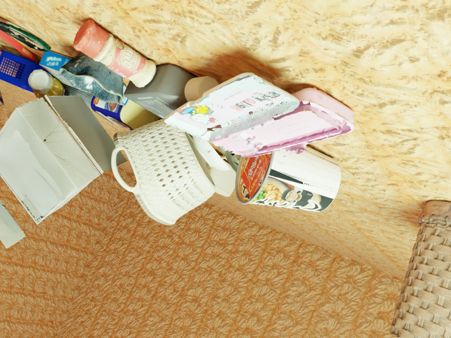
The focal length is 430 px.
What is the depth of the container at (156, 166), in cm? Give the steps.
Opposite edges: (117, 132), (179, 218)
True size ≈ 21.1 cm
Size in the image = √((179 − 117)² + (218 − 132)²) = 106 px
Depth = focal length × true size ÷ size in the image = 430 × 21.1 ÷ 106 = 85.6 cm
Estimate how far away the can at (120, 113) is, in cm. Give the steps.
Opposite edges: (92, 96), (144, 125)
True size ≈ 12.2 cm
Size in the image = √((144 − 92)² + (125 − 96)²) = 60 px
Depth = focal length × true size ÷ size in the image = 430 × 12.2 ÷ 60 = 87.4 cm
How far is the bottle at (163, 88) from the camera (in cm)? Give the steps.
Opposite edges: (129, 83), (174, 110)
True size ≈ 7.4 cm
Size in the image = √((174 − 129)² + (110 − 83)²) = 52 px
Depth = focal length × true size ÷ size in the image = 430 × 7.4 ÷ 52 = 61.2 cm
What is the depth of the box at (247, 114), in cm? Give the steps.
Opposite edges: (165, 119), (353, 128)
True size ≈ 22.6 cm
Size in the image = √((353 − 165)² + (128 − 119)²) = 188 px
Depth = focal length × true size ÷ size in the image = 430 × 22.6 ÷ 188 = 51.7 cm
